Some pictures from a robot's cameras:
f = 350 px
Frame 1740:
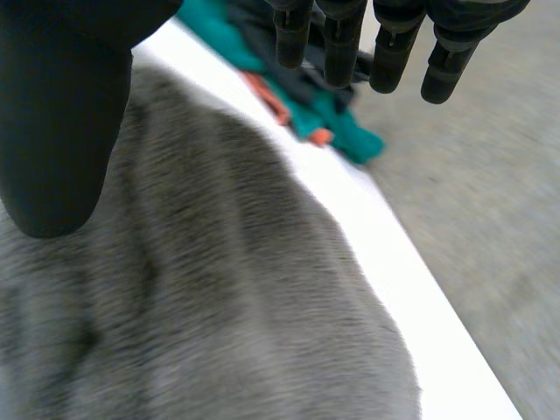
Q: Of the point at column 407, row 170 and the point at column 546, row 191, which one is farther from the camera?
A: the point at column 407, row 170
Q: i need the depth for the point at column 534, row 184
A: 0.562 m
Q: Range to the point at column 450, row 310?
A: 0.572 m
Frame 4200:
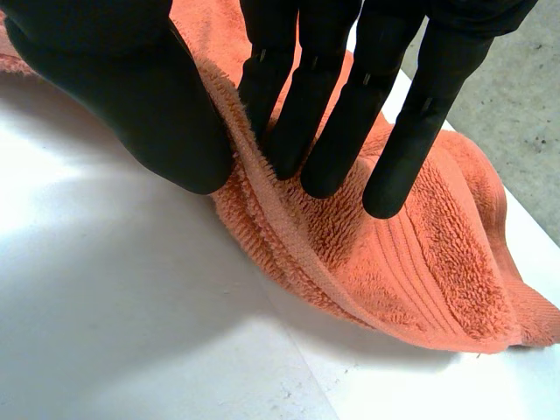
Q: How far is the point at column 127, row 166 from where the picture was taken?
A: 0.144 m
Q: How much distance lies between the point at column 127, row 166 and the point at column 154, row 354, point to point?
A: 0.077 m
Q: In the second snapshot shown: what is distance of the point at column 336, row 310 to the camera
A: 0.152 m
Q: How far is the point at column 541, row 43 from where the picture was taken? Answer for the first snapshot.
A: 0.611 m
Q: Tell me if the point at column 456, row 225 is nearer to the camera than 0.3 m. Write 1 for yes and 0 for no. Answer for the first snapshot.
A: 0
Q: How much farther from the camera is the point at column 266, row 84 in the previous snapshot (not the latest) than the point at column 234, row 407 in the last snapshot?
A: 0.378 m
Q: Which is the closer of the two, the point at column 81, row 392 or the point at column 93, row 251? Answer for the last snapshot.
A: the point at column 81, row 392
